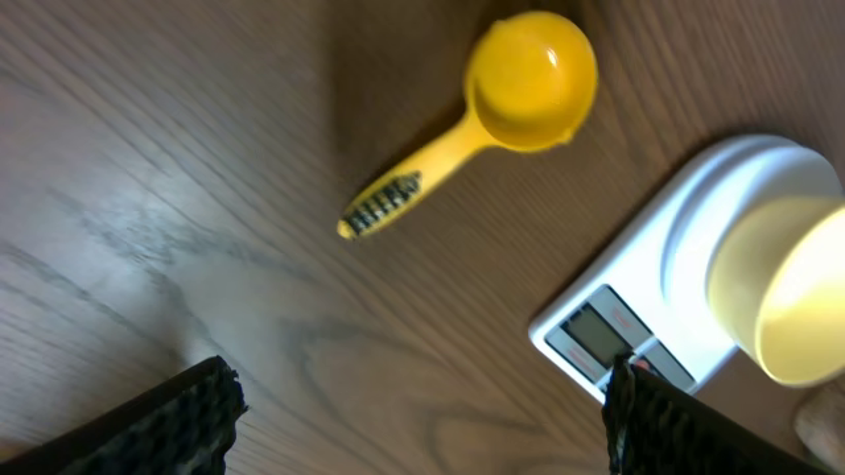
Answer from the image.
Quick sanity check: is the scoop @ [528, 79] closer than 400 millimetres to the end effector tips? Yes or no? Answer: yes
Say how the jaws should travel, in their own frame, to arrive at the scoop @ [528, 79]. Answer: right: 56 millimetres / up: 47 millimetres / forward: 174 millimetres
